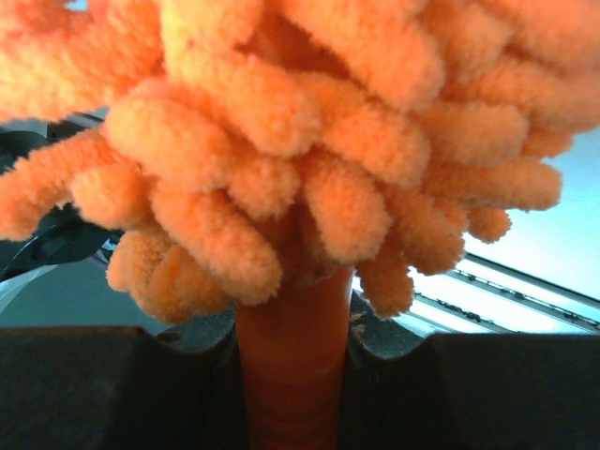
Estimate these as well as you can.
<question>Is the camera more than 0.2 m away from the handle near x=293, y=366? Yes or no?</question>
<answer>no</answer>
